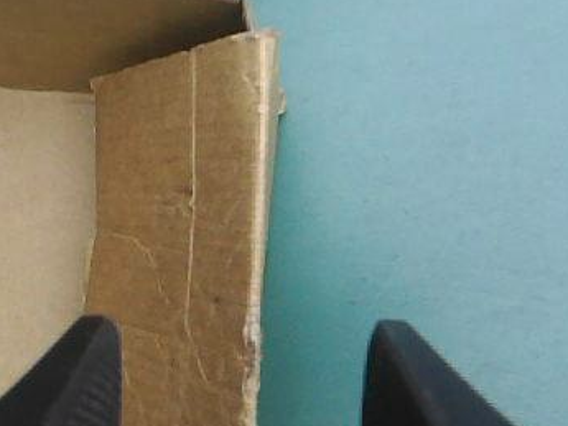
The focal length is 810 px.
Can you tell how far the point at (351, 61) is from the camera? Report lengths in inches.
12.9 inches

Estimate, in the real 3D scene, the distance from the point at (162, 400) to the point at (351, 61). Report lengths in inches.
6.1 inches

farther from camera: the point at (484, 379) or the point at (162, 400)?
The point at (484, 379)

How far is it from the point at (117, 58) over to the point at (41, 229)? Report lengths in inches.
3.2 inches

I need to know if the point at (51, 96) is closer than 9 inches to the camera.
No

